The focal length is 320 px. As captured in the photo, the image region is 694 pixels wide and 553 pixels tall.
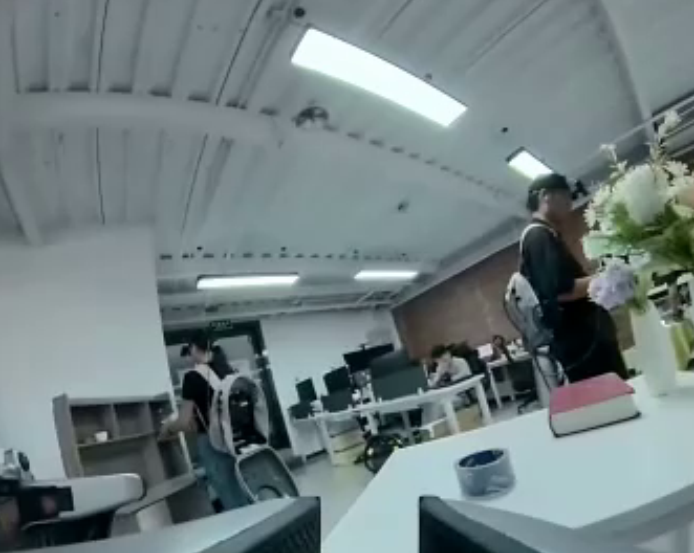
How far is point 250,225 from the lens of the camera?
3352 millimetres

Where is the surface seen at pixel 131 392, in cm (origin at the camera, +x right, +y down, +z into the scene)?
(-165.0, 80.6, 203.8)

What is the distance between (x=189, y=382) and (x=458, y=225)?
13.761 feet

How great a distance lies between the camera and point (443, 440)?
0.791 meters

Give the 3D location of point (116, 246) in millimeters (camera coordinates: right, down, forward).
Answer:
(-1981, -334, 2472)

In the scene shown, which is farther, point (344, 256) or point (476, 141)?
point (344, 256)

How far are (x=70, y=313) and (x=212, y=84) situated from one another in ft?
6.357

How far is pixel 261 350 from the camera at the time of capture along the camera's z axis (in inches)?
175.93

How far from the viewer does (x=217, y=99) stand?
193.0 cm

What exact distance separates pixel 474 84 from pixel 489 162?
4.054ft

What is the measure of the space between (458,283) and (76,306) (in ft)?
16.057

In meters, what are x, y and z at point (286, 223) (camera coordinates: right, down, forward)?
(-0.667, -0.597, 3.533)

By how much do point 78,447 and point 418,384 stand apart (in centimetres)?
252.3

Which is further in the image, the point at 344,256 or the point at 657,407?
the point at 344,256

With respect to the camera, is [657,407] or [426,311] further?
[426,311]

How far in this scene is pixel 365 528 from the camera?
14.79 inches

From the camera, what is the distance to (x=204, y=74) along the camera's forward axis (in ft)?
5.761

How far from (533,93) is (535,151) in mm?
1016

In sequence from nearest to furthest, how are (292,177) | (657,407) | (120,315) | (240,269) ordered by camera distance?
(657,407)
(120,315)
(292,177)
(240,269)

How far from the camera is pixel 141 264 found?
100.13 inches

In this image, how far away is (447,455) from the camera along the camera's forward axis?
2.110ft

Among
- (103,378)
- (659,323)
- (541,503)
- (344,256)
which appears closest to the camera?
(541,503)

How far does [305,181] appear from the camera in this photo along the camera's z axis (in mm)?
2984
